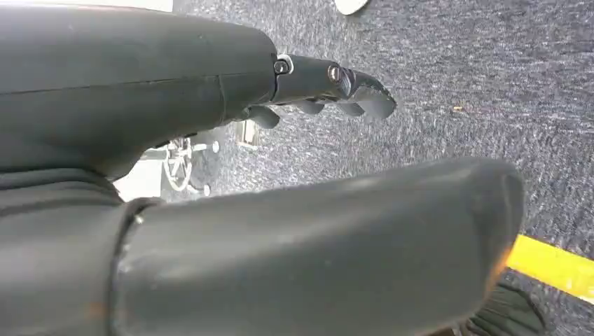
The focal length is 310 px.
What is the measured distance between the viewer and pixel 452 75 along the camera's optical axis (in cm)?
51.7

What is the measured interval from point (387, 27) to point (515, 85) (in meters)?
0.259

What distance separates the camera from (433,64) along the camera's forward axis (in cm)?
53.6

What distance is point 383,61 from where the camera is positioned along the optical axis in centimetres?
60.5

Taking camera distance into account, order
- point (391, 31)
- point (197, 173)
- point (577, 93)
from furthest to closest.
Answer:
point (197, 173) → point (391, 31) → point (577, 93)

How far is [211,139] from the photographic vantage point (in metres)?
1.098

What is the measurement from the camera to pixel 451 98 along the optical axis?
0.518 metres

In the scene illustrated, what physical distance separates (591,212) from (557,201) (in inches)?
1.43

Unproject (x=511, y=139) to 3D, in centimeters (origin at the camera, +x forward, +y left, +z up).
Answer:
(46.2, -33.1, 4.7)

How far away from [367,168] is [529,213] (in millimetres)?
282

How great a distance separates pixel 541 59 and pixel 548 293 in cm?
34.1

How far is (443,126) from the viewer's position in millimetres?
528

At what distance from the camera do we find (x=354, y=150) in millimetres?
657

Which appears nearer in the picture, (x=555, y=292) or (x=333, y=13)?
(x=555, y=292)

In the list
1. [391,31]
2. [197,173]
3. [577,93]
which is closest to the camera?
[577,93]

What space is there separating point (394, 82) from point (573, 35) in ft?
0.847

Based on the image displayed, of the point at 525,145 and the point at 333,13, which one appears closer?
the point at 525,145

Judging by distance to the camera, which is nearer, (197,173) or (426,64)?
(426,64)

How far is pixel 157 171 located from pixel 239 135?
27.66 inches

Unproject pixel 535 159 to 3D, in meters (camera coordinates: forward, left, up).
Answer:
(0.443, -0.352, 0.015)

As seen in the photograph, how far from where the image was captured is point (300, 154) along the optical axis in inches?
30.40

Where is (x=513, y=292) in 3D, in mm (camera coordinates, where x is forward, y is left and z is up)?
(461, -332, -187)

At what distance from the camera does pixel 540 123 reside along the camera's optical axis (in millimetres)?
440
